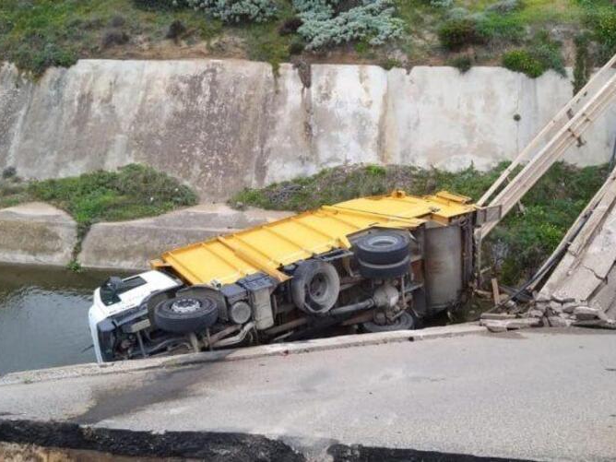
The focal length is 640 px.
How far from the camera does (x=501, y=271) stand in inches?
465

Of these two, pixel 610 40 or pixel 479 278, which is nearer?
pixel 479 278

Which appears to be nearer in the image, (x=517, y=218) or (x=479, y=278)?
(x=479, y=278)

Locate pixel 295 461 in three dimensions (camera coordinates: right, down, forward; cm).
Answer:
(-8, 149, 413)

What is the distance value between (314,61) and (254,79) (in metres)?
1.79

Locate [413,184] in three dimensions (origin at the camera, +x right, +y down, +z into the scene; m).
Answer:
(2.54, -1.11, 15.26)

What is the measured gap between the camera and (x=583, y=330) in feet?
24.4

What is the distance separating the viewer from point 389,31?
17.7 m

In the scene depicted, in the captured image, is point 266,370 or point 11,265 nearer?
point 266,370

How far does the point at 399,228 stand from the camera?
918 centimetres

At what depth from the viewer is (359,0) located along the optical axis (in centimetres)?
1944

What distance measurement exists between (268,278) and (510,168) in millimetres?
5230

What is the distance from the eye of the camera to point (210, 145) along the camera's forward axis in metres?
17.4

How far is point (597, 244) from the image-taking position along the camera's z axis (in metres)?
9.19

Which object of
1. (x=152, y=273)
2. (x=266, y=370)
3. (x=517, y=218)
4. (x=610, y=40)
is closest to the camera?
(x=266, y=370)

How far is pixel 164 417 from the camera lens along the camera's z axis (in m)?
4.79

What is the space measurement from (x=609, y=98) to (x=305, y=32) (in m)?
9.31

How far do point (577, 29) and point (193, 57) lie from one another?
10.7 metres

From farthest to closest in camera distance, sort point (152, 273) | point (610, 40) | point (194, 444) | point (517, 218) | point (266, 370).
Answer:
1. point (610, 40)
2. point (517, 218)
3. point (152, 273)
4. point (266, 370)
5. point (194, 444)

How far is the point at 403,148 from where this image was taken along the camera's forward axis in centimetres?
1631

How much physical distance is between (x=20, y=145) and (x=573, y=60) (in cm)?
1538

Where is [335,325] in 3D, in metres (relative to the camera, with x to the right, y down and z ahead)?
(0.38, 1.33, 8.96)

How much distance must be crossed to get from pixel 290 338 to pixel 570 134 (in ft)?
21.2
